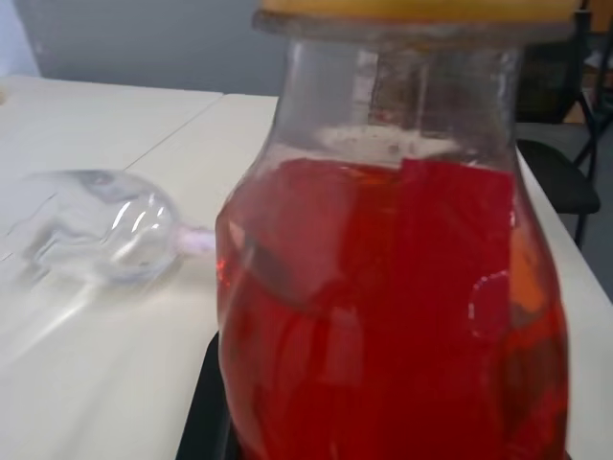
In this image, the depth of the spot at pixel (70,370) is roughly 17 cm.
The spot at pixel (146,196) sits 20 cm from the camera.
The distance from the camera to the spot at pixel (195,132) is 41 cm.
The spot at pixel (211,302) and the spot at pixel (590,415) differ in depth, and the closer of them is the spot at pixel (590,415).
The depth of the spot at pixel (121,411) is 16 cm.
The vector from the spot at pixel (121,426) to the spot at pixel (590,415) has a length of 20 cm.
